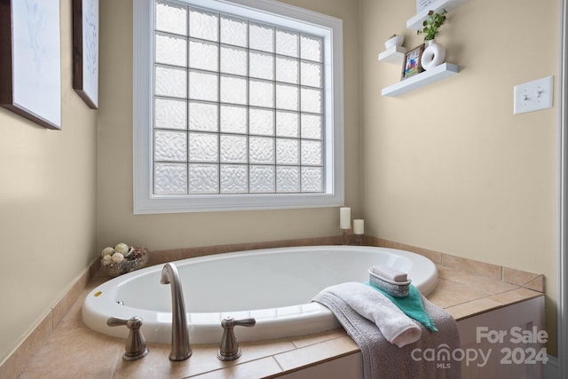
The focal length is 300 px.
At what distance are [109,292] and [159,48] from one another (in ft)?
4.88

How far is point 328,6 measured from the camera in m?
2.28

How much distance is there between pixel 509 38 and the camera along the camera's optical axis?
54.9 inches

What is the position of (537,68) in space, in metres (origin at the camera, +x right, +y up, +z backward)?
(1.09, 0.52, -1.29)

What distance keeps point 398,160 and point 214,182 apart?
125 cm

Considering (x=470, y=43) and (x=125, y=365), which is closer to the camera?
(x=125, y=365)

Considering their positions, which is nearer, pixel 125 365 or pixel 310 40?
pixel 125 365

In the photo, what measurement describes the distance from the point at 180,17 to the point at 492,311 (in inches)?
90.2

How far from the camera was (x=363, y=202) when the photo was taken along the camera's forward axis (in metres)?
2.38

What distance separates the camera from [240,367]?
761 mm

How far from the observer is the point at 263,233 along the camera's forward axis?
205 cm

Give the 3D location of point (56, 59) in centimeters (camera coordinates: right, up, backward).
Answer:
(-76, 43, -100)

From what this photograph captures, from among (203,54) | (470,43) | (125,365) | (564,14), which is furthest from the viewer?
(203,54)

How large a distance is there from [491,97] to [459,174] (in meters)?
0.41

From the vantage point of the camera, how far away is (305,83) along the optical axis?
2328mm

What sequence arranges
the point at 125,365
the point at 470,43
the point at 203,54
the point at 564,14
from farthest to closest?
the point at 203,54 → the point at 470,43 → the point at 564,14 → the point at 125,365

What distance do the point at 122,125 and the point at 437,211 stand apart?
190 cm

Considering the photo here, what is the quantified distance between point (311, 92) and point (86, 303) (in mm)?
1953

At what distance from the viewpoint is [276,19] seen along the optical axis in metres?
2.14

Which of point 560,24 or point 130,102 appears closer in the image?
point 560,24

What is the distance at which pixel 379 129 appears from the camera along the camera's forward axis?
2205mm

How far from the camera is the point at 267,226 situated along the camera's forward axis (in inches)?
81.3

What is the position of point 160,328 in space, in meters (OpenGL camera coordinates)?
(-0.36, -0.41, -0.88)
